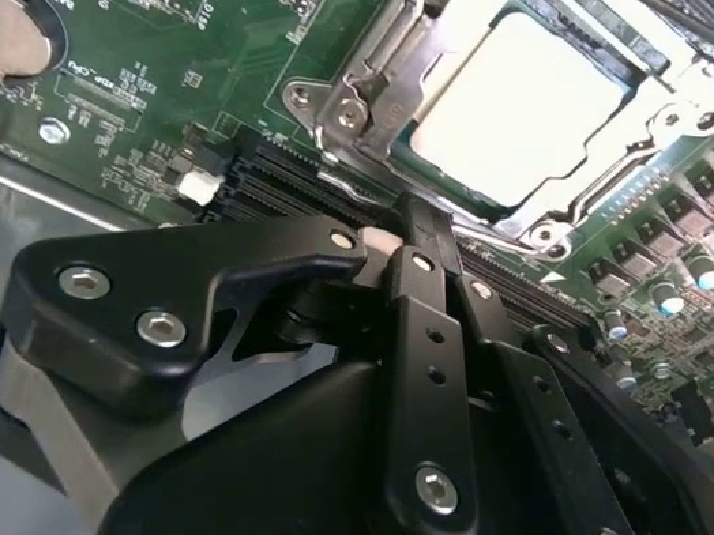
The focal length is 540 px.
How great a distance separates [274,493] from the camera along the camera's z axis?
2.45 inches

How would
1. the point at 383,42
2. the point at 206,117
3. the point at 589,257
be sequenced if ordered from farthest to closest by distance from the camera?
the point at 589,257 > the point at 206,117 > the point at 383,42

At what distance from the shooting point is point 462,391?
3.23 inches

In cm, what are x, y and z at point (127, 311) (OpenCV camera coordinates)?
(-3.0, 0.6, 7.2)

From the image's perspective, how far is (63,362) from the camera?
0.07 m

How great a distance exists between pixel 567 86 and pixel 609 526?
10.2 centimetres

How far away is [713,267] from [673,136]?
0.06 meters

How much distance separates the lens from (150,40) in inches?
5.30

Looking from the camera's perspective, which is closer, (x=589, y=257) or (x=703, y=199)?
(x=703, y=199)

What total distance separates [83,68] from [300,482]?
126mm

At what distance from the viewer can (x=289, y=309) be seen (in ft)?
0.35

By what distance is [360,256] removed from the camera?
112 millimetres

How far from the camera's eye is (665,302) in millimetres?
178

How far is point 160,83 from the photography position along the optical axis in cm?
14.2

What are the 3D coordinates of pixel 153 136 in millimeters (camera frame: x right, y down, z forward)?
(-57, -37, 153)

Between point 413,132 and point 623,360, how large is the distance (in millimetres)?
138

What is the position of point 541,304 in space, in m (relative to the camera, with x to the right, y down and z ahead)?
(0.066, 0.013, 0.191)

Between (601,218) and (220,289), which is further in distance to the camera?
(601,218)

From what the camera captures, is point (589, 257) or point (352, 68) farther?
point (589, 257)

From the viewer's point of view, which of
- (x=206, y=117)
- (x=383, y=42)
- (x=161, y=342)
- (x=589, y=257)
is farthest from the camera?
(x=589, y=257)

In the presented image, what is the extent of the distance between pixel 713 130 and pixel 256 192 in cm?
13.0

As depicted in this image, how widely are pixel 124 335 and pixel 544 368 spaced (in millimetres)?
71

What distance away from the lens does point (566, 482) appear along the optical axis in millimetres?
72
